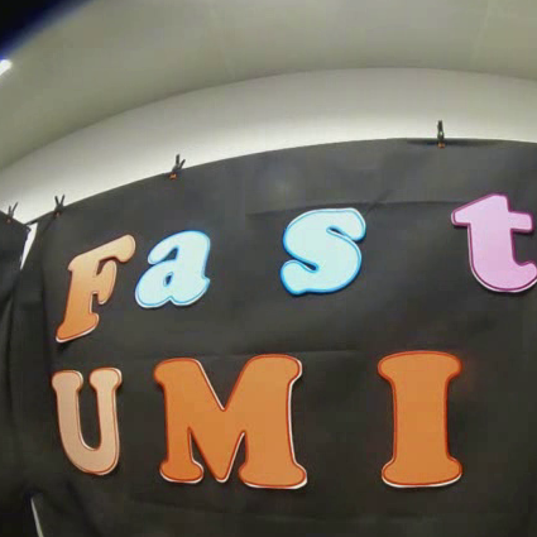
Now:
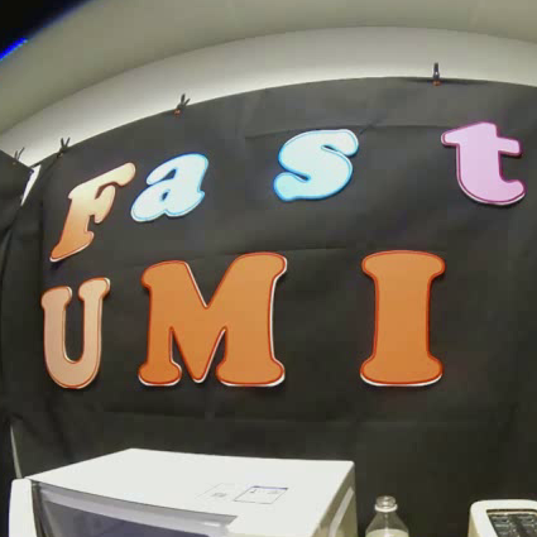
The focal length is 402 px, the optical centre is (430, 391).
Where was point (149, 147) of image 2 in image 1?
[148, 217]
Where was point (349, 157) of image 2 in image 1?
[357, 242]
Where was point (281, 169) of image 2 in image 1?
[287, 256]
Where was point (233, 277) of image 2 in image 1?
[247, 380]
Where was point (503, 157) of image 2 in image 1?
[515, 235]
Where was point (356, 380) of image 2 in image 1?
[378, 483]
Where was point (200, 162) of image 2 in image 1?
[202, 242]
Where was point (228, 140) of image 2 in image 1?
[229, 217]
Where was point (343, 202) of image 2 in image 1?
[353, 297]
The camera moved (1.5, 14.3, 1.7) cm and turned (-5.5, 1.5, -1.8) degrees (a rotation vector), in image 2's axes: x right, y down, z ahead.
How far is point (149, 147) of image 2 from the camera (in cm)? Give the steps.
Match in image 1: (148, 217)
Lens distortion: too large to triangulate
Estimated depth ≈ 65.9 cm
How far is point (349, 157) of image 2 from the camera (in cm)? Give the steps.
Match in image 1: (357, 242)
Lens distortion: too large to triangulate
Estimated depth ≈ 72.4 cm
